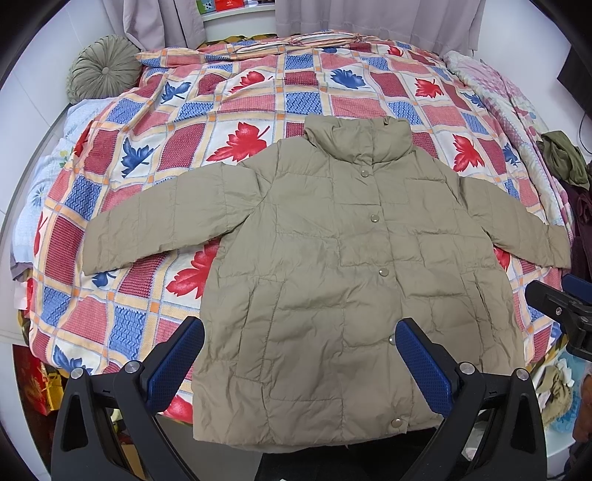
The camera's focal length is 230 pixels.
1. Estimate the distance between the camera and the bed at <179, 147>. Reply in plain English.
The camera's distance to the bed at <179, 147> comes out to 45.3 cm.
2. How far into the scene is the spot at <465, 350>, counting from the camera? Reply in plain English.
The spot at <465, 350> appears at a camera distance of 26.5 cm.
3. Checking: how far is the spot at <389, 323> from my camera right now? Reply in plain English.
The camera depth at the spot at <389, 323> is 29.3 cm.
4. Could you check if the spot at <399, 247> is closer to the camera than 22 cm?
No.
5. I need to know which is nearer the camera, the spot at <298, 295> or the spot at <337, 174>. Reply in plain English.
Comparing how far the spot at <298, 295> and the spot at <337, 174> are from the camera, the nearer is the spot at <298, 295>.
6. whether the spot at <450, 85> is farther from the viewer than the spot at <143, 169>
Yes.
